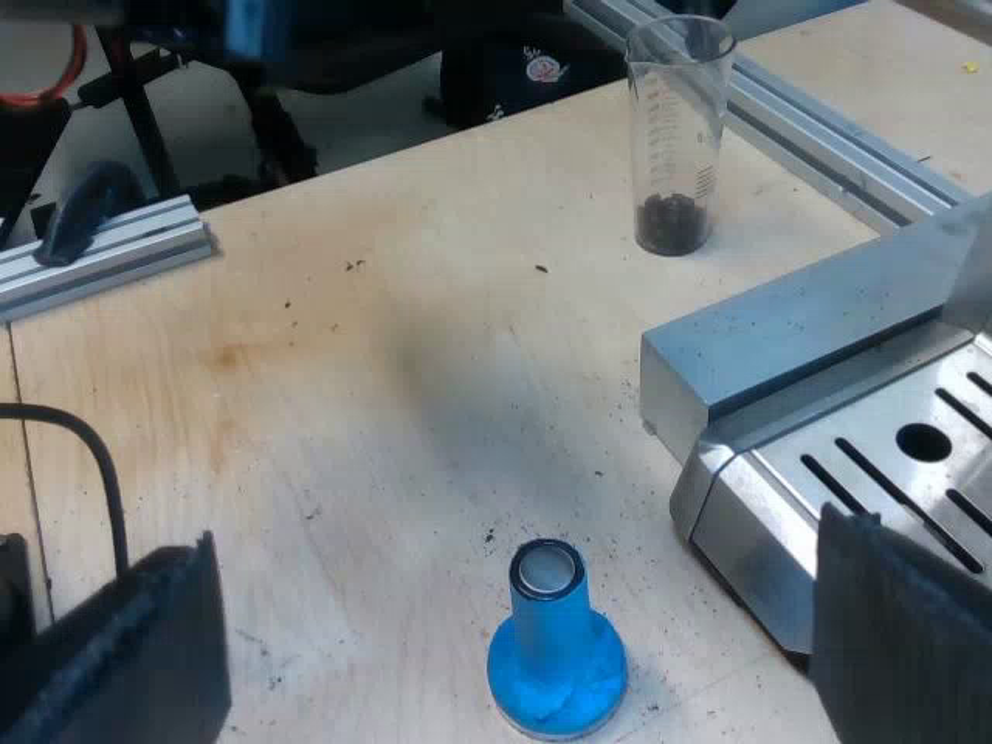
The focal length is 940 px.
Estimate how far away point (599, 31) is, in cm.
71.4
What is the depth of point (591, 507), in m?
0.404
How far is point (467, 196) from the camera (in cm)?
58.0
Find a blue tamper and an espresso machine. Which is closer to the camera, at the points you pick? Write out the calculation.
Blue tamper: pixel (552, 659), depth ≈ 31.7 cm
Espresso machine: pixel (837, 403), depth ≈ 35.9 cm
Compare the depths: 31.7 < 35.9
Answer: blue tamper
